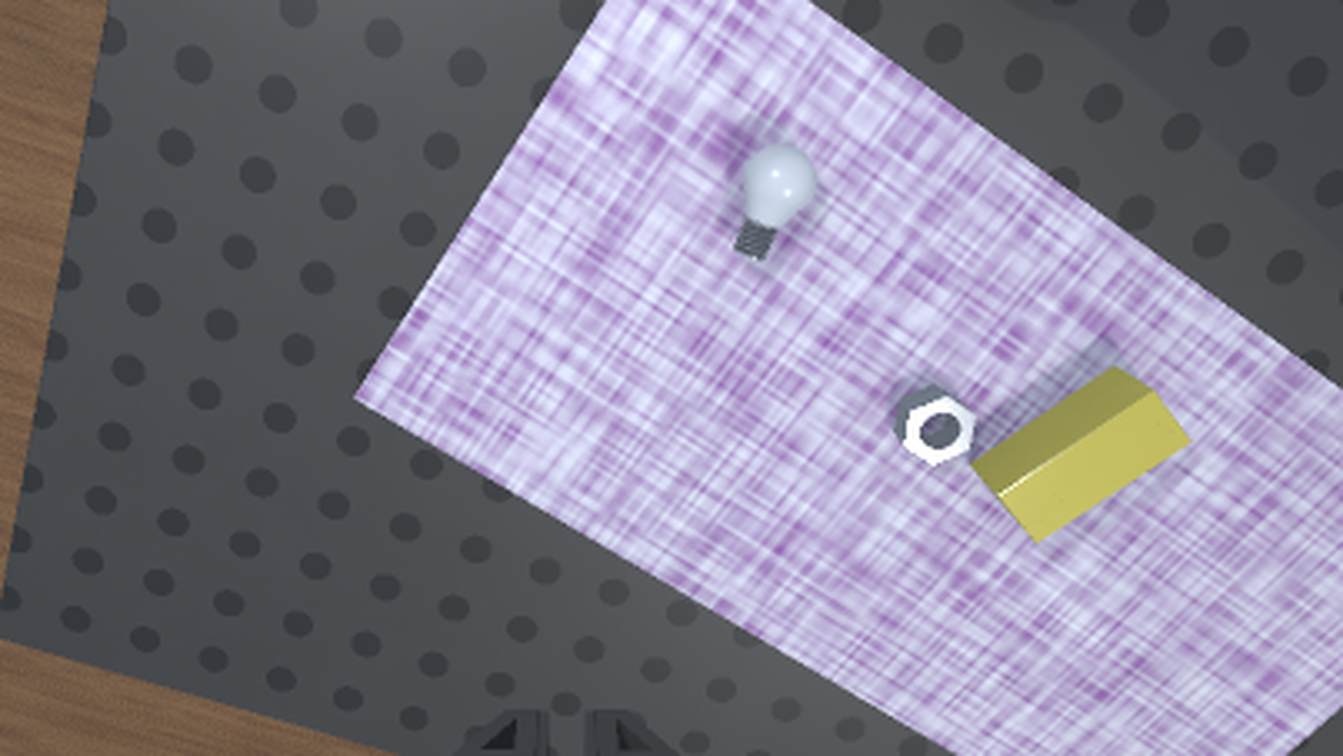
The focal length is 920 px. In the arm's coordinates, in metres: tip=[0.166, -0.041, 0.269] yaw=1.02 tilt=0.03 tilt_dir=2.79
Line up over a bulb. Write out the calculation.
Bulb: at (771, 194)
Spot straight below the gripper: (571, 231)
Error right in the image: about 0.088 m
Error up in the image: about 0.023 m
Image right, in the arm's axes = (cos(yaw), sin(yaw)) = (cos(1.02), sin(1.02)) = (0.523, 0.852)
Image up, in the arm's axes = (-sin(yaw), cos(yaw)) = (-0.852, 0.523)
Move = error right * image right + error up * image up = 0.088 * (0.523, 0.852) + 0.023 * (-0.852, 0.523) = (0.026, 0.087) m
New position = tip + move = (0.166, -0.041) + (0.026, 0.087) = (0.192, 0.046) m
Length of the move = sqrt(0.026^2 + 0.087^2) = 0.091 m
Already lined up (within 0.02 m)? 0.091 >= 0.02, so no
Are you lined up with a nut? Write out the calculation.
Nut: at (944, 437)
Spot straight below the gripper: (571, 231)
Error right in the image: about 0.188 m
Error up in the image: about -0.105 m
Image right, in the arm's axes = (cos(yaw), sin(yaw)) = (cos(1.02), sin(1.02)) = (0.523, 0.852)
Image up, in the arm's axes = (-sin(yaw), cos(yaw)) = (-0.852, 0.523)
Move = error right * image right + error up * image up = 0.188 * (0.523, 0.852) + (-0.105) * (-0.852, 0.523) = (0.188, 0.105) m
New position = tip + move = (0.166, -0.041) + (0.188, 0.105) = (0.354, 0.064) m
Length of the move = sqrt(0.188^2 + 0.105^2) = 0.215 m
Lined up (within 0.02 m)? 0.215 >= 0.02, so no
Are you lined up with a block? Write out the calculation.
Block: at (1081, 451)
Spot straight below the gripper: (571, 231)
Error right in the image: about 0.242 m
Error up in the image: about -0.099 m
Image right, in the arm's axes = (cos(yaw), sin(yaw)) = (cos(1.02), sin(1.02)) = (0.523, 0.852)
Image up, in the arm's axes = (-sin(yaw), cos(yaw)) = (-0.852, 0.523)
Move = error right * image right + error up * image up = 0.242 * (0.523, 0.852) + (-0.099) * (-0.852, 0.523) = (0.211, 0.154) m
New position = tip + move = (0.166, -0.041) + (0.211, 0.154) = (0.377, 0.113) m
Length of the move = sqrt(0.211^2 + 0.154^2) = 0.261 m
Lined up (within 0.02 m)? 0.261 >= 0.02, so no
